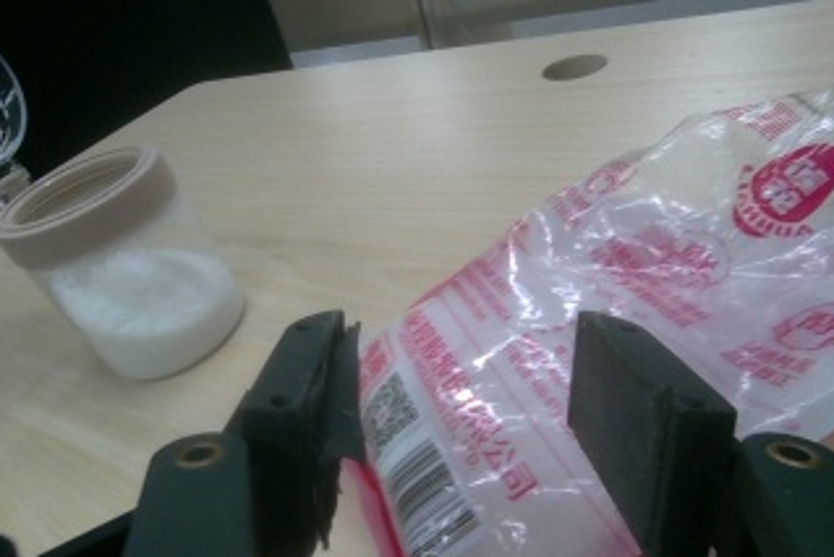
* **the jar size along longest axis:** 0.115 m
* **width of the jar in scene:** 0.074 m
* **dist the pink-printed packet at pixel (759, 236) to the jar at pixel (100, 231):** 0.242 m
